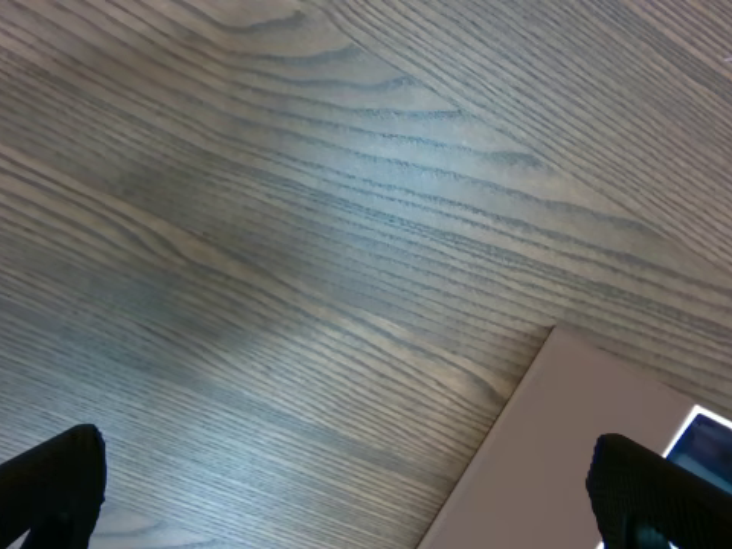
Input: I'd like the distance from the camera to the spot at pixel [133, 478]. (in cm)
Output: Estimated at 27.0 centimeters.
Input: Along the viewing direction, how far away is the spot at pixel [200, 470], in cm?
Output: Maybe 27.7 centimeters.
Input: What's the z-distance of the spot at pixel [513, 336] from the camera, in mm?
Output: Roughly 296 millimeters.
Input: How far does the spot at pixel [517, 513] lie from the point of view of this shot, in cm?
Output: Looks like 25.6 centimeters.
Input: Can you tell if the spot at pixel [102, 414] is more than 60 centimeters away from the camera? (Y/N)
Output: N.
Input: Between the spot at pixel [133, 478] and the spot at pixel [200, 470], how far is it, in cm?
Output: roughly 3.6 centimeters
